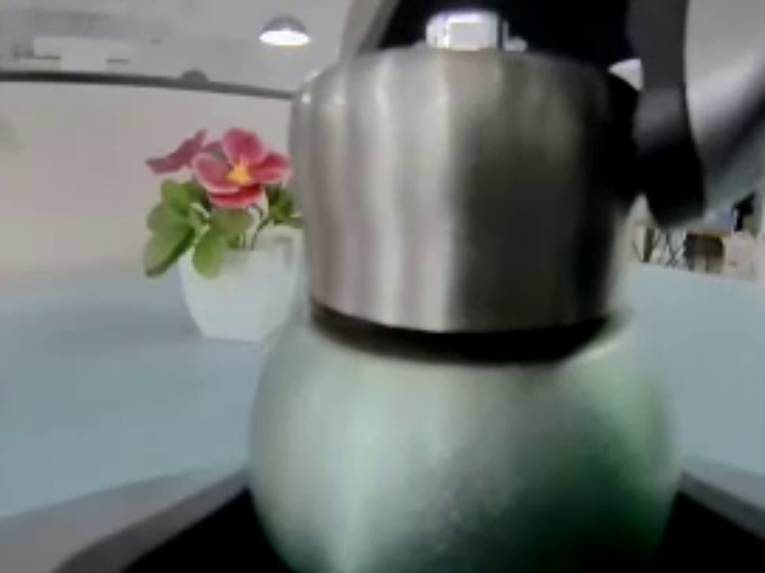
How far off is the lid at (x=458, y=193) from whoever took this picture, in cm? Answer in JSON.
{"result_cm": 6.5}

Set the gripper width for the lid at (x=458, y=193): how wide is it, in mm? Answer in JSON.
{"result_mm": 59}

